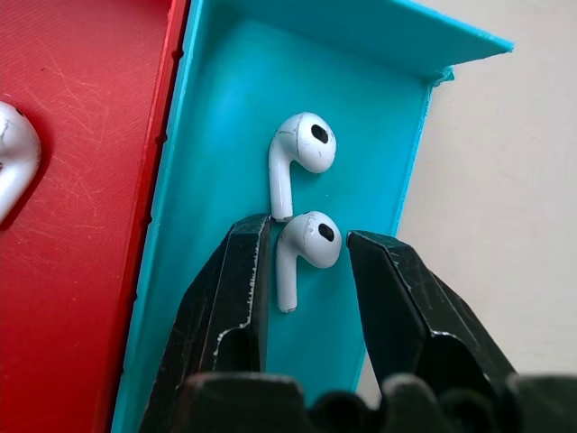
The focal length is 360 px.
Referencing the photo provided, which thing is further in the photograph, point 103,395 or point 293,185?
point 293,185

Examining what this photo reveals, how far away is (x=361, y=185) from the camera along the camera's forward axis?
108 millimetres

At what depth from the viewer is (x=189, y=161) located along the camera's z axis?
97mm

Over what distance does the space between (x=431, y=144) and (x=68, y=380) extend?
12.4 cm

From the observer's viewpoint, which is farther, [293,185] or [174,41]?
[293,185]

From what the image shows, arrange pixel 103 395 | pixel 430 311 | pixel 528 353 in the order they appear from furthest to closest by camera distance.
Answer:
pixel 528 353
pixel 103 395
pixel 430 311

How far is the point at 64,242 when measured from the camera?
9.1cm

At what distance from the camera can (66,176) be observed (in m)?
0.09

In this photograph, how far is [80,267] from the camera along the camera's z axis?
9.3 centimetres

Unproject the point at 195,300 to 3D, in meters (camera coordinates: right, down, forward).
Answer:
(-0.016, 0.015, 0.064)

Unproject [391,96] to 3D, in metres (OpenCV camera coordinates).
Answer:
(0.032, -0.036, 0.107)

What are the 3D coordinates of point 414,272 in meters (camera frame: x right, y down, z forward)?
(0.026, 0.011, 0.071)

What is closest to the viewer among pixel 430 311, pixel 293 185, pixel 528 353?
pixel 430 311

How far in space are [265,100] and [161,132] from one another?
0.119ft

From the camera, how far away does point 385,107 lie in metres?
0.11

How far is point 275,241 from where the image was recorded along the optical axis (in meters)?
0.11

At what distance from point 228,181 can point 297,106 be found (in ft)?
0.10

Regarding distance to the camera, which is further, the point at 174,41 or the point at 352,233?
the point at 352,233

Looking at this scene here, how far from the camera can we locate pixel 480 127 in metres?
0.11

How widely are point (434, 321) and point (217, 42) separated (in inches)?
3.35

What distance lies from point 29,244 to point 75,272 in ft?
0.04

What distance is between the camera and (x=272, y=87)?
0.10 meters

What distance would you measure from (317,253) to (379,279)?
0.81 inches
